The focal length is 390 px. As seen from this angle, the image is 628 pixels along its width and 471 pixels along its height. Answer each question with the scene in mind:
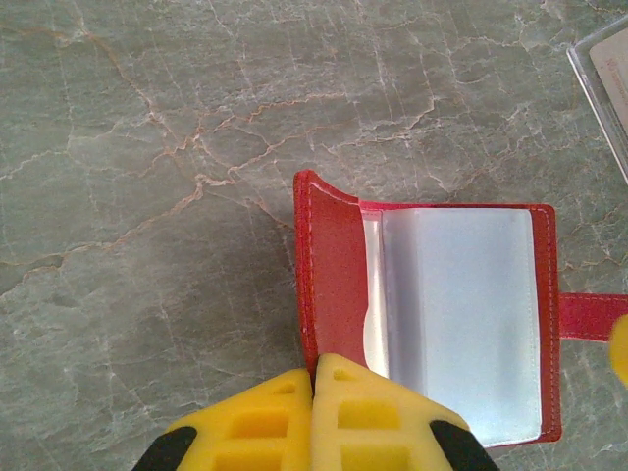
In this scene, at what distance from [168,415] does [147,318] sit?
3.6 cm

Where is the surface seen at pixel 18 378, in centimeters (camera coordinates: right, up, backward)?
(-9.7, -4.7, -12.8)

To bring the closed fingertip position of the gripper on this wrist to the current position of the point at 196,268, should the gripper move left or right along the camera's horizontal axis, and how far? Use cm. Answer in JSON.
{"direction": "left", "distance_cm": 4.3}

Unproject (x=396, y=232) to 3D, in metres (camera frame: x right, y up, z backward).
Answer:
(0.034, 0.002, -0.151)

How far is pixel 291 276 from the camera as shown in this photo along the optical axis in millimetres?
152

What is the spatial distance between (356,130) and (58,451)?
0.161 meters

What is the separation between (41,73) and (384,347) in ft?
0.520

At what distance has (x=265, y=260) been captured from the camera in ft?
0.490

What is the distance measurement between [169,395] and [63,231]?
0.069 meters

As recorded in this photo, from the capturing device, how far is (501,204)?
17.3cm

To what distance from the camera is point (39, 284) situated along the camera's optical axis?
5.13 inches

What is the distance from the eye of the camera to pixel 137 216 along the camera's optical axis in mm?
139

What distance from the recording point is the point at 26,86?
13.1 cm

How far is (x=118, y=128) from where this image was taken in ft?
0.452

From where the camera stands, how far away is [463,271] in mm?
152

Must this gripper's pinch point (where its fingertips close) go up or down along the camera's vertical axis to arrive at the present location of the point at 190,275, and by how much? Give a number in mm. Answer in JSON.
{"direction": "up", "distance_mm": 20}

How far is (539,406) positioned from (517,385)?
0.015m

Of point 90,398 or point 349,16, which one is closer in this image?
point 90,398

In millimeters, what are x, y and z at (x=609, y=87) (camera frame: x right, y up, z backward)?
(148, 73, -188)

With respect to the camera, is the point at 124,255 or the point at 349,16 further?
the point at 349,16

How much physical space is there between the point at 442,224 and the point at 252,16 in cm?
11.1

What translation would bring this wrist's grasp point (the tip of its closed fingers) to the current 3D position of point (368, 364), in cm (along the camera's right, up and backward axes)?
(2.1, -1.3, -5.1)

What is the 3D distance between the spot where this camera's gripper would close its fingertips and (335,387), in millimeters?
18

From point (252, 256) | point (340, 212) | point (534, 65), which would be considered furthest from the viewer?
point (534, 65)

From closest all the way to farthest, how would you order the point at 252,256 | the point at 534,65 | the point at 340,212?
the point at 340,212, the point at 252,256, the point at 534,65

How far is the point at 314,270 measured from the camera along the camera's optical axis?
10.3 centimetres

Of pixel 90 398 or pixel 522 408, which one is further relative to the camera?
pixel 522 408
